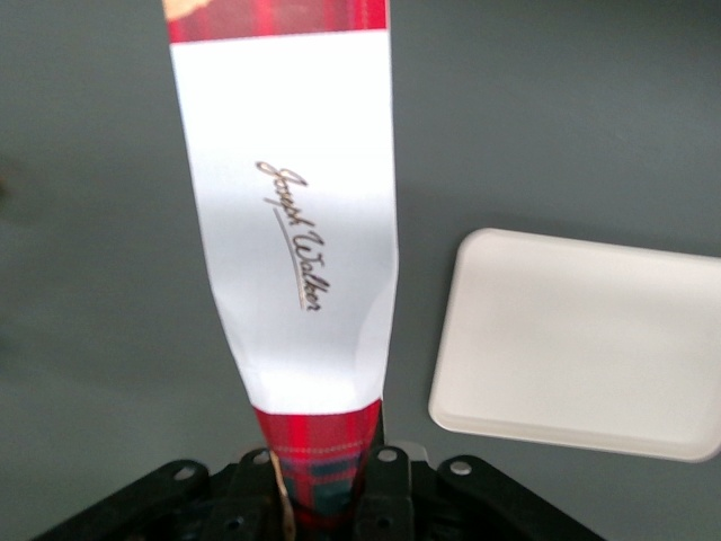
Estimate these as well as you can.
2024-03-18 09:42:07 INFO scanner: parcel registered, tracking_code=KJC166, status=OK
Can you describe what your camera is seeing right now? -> My black gripper is at the bottom edge by a white package with red tartan ends and the name Joseph Walker, with an off-white tray to its right on a plain grey surface.
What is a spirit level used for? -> It is used to check whether a surface is perfectly horizontal or vertical.
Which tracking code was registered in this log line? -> KJC166
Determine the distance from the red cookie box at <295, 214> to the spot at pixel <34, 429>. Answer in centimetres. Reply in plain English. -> The real-world distance between the red cookie box at <295, 214> and the spot at pixel <34, 429> is approximately 72.4 cm.
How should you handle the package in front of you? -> I should grip it gently so that I don't crush it or whatever is inside.
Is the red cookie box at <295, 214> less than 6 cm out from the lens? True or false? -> False.
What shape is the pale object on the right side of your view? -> It is a rectangle with rounded corners.
